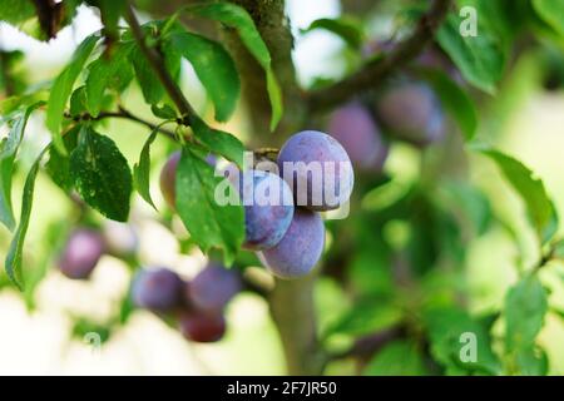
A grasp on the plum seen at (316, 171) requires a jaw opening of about 4.0 cm.
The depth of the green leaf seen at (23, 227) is 60.8 cm.
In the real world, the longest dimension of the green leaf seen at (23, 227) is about 6.7 cm.
